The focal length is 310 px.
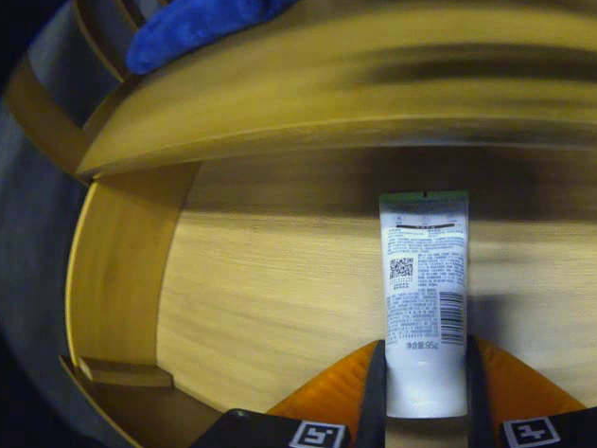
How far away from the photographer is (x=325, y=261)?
21.6 centimetres

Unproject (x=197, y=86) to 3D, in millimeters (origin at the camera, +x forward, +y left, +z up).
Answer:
(171, 73, 93)

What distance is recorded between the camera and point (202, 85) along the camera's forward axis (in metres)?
0.167

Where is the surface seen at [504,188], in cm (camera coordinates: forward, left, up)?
(16.3, -12.8, 2.7)

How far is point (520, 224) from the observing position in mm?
151

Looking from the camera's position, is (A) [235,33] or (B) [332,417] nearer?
(B) [332,417]

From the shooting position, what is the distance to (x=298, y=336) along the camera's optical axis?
0.209 metres

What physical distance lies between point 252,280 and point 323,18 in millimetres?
212

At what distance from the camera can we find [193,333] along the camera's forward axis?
0.263 m

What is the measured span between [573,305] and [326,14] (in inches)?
9.80

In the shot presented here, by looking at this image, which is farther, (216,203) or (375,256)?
(216,203)

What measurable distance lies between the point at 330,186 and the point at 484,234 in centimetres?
11.9

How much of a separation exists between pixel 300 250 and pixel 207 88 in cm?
14.2

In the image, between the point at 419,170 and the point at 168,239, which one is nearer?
the point at 419,170

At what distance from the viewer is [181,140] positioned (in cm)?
15.0

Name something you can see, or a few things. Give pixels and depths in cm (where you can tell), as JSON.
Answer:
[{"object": "open drawer", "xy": [267, 296], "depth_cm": 23.1}, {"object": "white tube", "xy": [425, 287]}, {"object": "blue cloth", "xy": [229, 3]}, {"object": "countertop", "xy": [475, 107]}]

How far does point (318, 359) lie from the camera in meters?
0.195

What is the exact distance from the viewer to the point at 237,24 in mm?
188
